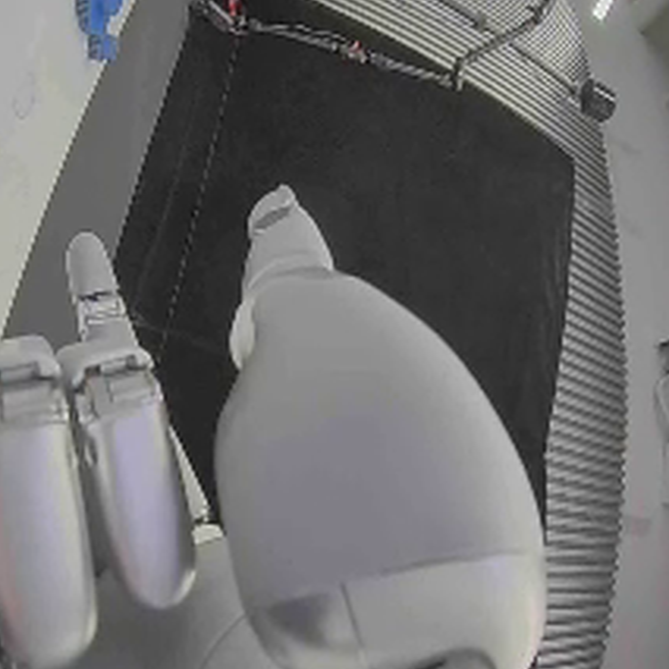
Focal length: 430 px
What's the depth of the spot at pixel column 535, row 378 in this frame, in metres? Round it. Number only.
1.2
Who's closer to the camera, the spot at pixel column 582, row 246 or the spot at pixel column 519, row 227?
spot at pixel column 519, row 227
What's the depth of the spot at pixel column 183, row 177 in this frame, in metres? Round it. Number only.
0.9
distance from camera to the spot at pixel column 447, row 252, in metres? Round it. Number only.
1.1
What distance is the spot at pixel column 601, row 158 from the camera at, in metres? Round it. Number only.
1.6
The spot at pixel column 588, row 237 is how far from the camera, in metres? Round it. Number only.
1.5
